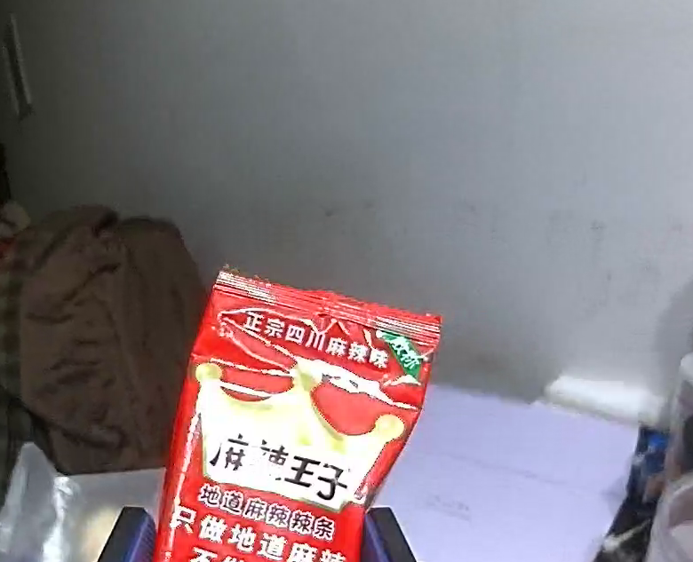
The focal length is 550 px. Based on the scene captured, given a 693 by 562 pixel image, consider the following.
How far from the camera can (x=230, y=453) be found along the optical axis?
0.373ft

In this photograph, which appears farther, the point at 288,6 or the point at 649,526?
the point at 288,6

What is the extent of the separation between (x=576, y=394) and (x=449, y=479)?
0.150 meters

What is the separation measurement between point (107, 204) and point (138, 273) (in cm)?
57.9

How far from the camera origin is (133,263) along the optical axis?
0.818 metres

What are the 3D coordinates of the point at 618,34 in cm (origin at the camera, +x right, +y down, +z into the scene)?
(21.4, -19.7, 35.7)

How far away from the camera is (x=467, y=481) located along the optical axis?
0.392 meters

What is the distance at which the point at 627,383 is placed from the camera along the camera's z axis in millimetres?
430

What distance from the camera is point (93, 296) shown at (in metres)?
0.748

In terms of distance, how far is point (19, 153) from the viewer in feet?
6.695

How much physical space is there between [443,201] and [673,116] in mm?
252

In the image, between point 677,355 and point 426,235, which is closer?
point 677,355

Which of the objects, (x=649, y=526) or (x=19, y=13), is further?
(x=19, y=13)

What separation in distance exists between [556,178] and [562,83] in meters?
0.083

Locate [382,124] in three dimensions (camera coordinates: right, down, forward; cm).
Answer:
(4.2, -16.8, 57.2)

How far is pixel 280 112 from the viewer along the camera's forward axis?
689 mm

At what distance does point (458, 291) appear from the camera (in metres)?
0.561

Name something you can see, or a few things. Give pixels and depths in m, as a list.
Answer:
- open white box (498, 479): 0.395 m
